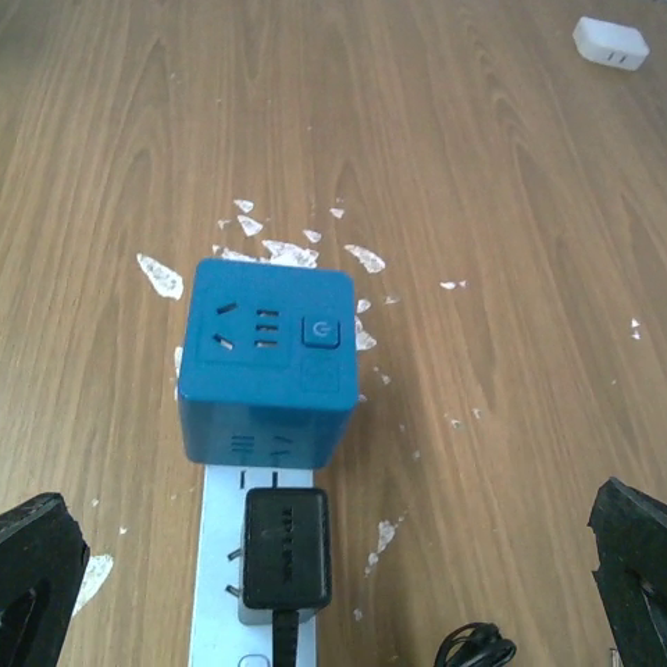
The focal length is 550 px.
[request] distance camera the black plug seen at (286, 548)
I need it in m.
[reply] About 0.160 m.
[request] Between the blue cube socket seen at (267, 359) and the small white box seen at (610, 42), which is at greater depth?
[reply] The small white box is further away.
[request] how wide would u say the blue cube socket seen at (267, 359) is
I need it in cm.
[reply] My estimate is 5.8 cm.
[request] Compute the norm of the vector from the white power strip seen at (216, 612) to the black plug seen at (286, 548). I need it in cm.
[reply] ~5.4 cm
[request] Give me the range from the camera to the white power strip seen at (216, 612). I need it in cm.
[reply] It's about 19.0 cm away.
